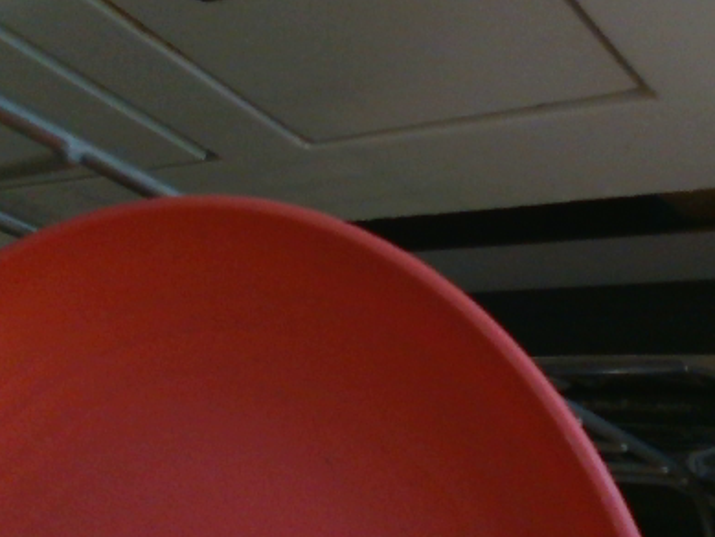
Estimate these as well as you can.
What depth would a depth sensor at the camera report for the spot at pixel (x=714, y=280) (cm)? 38 cm
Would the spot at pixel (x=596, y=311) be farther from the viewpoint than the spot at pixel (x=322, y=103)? yep
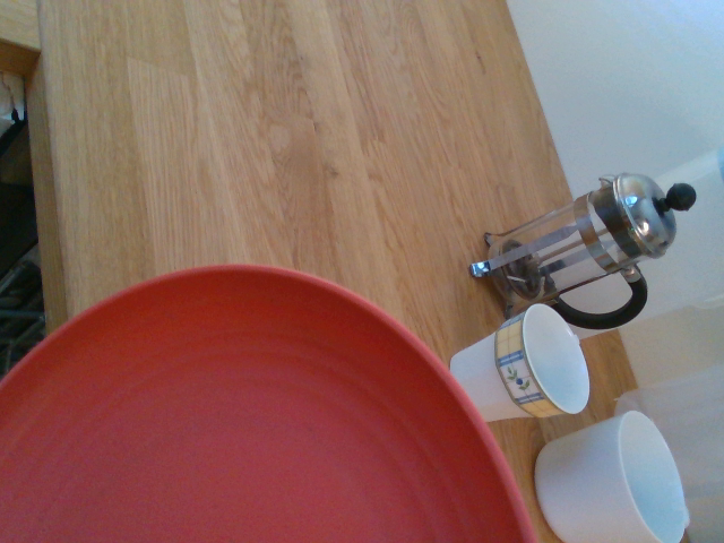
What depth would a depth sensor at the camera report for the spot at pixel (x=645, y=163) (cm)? 72 cm
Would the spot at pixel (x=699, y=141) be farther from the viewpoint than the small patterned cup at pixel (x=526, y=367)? yep
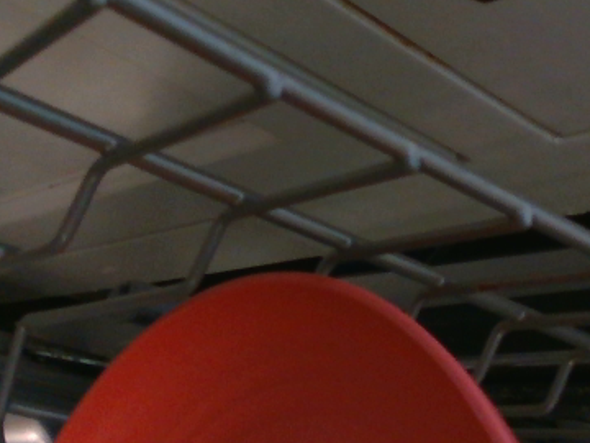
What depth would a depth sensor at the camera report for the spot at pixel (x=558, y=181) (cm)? 38 cm
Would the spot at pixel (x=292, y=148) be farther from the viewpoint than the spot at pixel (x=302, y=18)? yep
